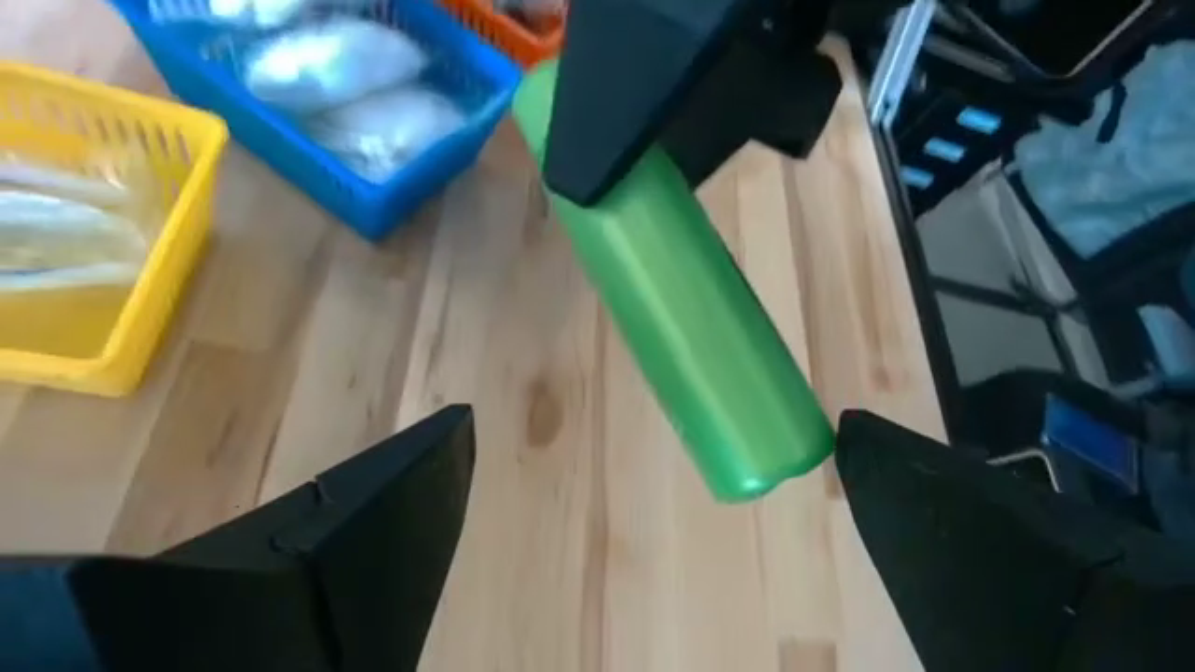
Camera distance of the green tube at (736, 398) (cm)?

The green tube at (736, 398) sits about 11.1 centimeters away.

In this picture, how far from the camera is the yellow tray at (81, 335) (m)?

That's 0.227 meters.

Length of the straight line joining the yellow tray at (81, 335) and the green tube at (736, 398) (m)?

~0.252 meters

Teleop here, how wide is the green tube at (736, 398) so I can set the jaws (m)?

About 0.026 meters across.

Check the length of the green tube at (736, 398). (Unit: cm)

Roughly 6.3 centimeters at its longest.

